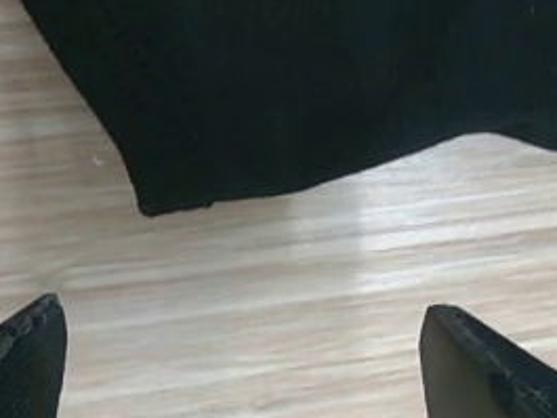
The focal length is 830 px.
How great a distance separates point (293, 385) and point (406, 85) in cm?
7.6

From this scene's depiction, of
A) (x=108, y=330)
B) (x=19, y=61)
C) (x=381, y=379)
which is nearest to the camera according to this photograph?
(x=19, y=61)

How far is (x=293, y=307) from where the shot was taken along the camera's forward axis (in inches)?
7.51

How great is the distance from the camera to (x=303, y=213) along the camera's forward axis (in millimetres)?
183

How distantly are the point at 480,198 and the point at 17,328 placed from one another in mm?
112

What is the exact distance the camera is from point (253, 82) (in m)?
0.169

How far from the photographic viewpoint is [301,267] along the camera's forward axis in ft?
0.617

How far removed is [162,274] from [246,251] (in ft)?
0.063

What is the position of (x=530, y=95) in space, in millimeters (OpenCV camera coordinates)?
(57, -25, 186)

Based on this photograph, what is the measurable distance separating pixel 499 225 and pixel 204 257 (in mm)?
71

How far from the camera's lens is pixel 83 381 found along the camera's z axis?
0.602 feet

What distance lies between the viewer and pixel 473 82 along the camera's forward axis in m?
0.182

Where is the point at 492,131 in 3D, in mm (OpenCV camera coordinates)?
(49, -18, 188)

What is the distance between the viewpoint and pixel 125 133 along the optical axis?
16.5 centimetres

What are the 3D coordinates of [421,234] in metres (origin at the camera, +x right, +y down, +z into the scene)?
(0.033, 0.006, 0.193)

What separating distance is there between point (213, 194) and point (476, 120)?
0.199ft

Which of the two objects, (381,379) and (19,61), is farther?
(381,379)

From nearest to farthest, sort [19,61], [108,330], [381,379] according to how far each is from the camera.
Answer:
[19,61] < [108,330] < [381,379]

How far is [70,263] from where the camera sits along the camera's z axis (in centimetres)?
17.3

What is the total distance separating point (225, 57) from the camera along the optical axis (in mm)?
166

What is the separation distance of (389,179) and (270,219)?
2.9 centimetres

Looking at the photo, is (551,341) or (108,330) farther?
(551,341)
